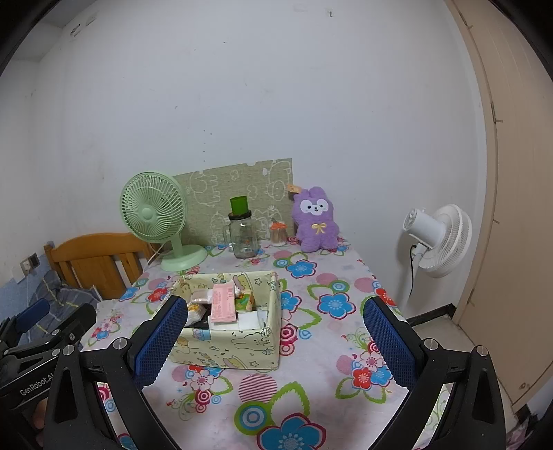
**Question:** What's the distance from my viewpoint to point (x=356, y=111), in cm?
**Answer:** It's roughly 62 cm from the lens.

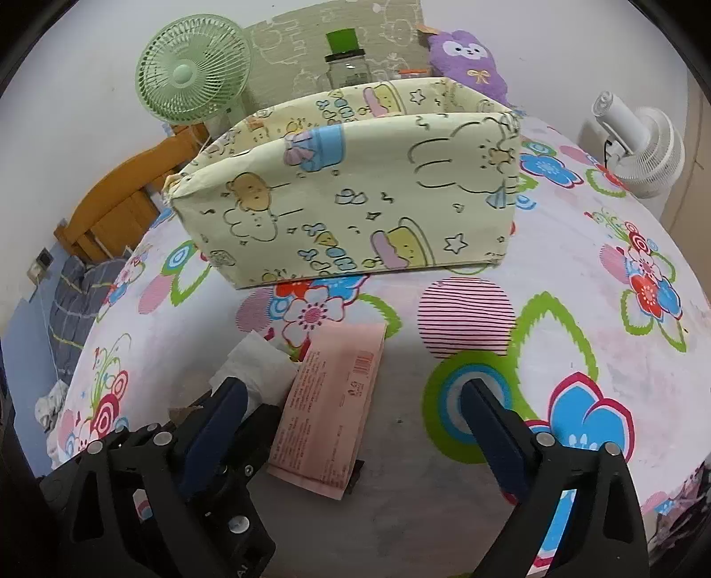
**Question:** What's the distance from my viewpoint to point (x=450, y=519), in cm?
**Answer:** It's roughly 8 cm from the lens.

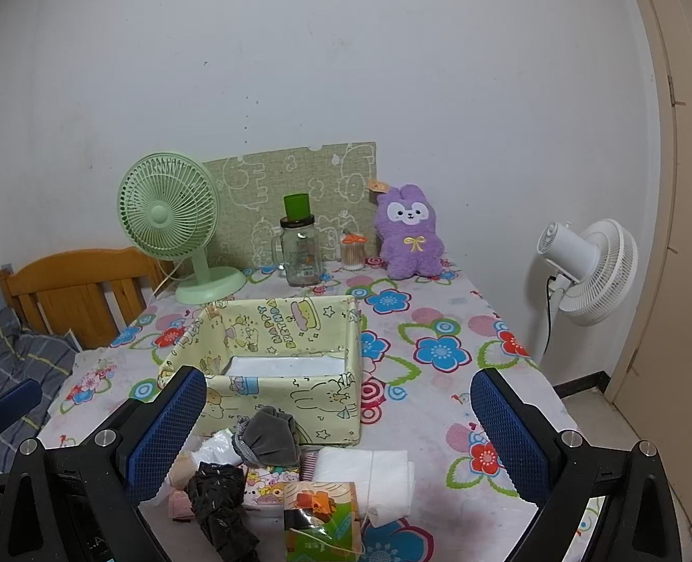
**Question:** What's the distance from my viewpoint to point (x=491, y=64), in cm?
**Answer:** It's roughly 59 cm from the lens.

